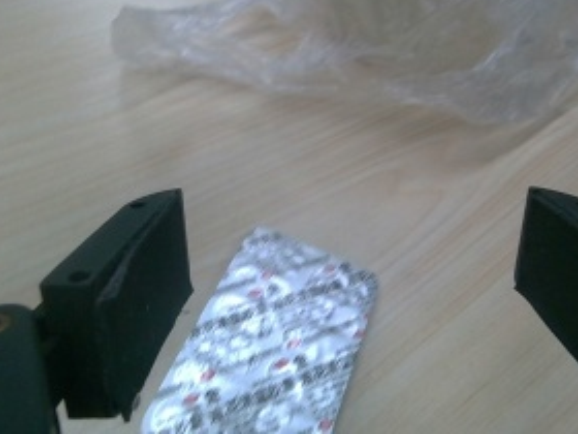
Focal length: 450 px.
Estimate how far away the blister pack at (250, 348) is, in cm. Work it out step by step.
Real size ≈ 5.6 cm
Endpoints: (195, 327), (346, 385)
Size in pixels = √((346 − 195)² + (385 − 327)²) = 162 px
Depth = focal length × real size ÷ size in pixels = 450 × 5.6 ÷ 162 = 15.6 cm
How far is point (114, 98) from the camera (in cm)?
23.3
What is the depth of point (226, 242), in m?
0.191
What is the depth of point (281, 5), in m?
0.255
